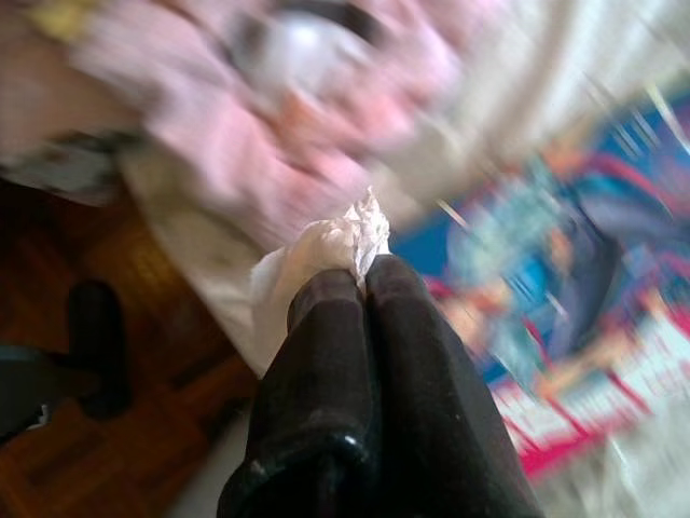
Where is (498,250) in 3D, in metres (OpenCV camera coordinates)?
(0.055, -0.001, 0.152)

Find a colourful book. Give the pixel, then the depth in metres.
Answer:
(561, 292), 0.154 metres

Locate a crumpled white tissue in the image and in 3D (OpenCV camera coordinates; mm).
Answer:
(321, 243), at (-5, -3, 105)

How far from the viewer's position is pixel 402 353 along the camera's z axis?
0.198ft

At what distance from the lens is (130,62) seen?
12.9 centimetres

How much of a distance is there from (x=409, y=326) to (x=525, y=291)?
4.17 inches

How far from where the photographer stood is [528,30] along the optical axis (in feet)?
0.499

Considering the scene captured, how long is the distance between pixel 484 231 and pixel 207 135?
0.099 meters

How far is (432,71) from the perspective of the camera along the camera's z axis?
0.154 metres

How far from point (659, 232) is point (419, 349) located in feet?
0.454

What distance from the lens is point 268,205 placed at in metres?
0.157

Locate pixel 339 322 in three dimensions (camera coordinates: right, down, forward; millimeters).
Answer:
(-1, 10, 64)

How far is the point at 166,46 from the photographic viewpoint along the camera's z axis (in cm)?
13.0

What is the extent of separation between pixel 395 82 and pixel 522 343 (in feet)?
0.346

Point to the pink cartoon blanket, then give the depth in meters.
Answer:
(270,108), 0.140 meters

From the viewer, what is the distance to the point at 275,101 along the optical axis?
140 mm

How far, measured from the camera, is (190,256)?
0.592 feet
